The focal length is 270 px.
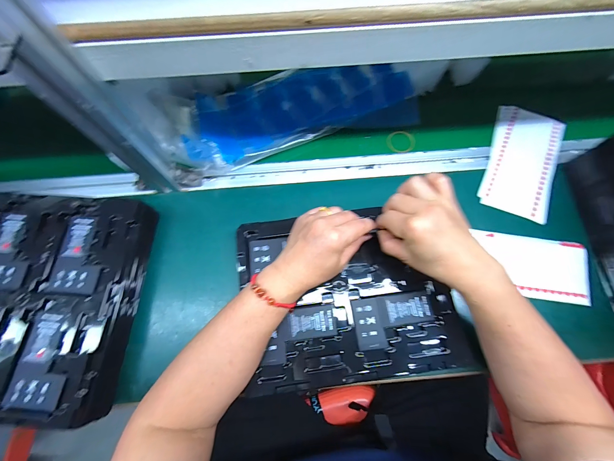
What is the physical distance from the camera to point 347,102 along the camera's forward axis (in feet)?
1.540

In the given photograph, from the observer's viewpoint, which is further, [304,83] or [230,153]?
[304,83]

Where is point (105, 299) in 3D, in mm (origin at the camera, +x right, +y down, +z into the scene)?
(-254, 87, 335)

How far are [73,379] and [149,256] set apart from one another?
0.166m

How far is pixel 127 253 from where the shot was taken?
1.175ft

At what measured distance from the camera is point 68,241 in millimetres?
362

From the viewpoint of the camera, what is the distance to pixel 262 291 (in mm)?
297

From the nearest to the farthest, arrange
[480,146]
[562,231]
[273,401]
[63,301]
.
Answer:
[63,301] < [562,231] < [480,146] < [273,401]

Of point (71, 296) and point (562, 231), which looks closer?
point (71, 296)

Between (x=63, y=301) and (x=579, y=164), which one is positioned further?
(x=579, y=164)

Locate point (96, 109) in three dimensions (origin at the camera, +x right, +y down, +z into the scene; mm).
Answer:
(-215, -124, 273)

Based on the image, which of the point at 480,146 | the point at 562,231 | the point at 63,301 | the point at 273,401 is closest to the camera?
the point at 63,301

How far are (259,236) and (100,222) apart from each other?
22.1 centimetres

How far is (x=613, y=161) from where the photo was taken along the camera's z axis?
14.65 inches

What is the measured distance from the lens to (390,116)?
465 mm

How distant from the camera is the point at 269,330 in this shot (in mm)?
304

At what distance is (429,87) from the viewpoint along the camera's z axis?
48.0 cm

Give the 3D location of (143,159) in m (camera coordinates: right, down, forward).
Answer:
(-0.216, -0.094, 0.352)

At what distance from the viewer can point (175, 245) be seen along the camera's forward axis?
1.357ft

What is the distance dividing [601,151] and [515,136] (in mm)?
112

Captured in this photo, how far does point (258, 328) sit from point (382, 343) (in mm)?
158

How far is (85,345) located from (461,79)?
2.335 ft

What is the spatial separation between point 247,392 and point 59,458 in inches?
46.50
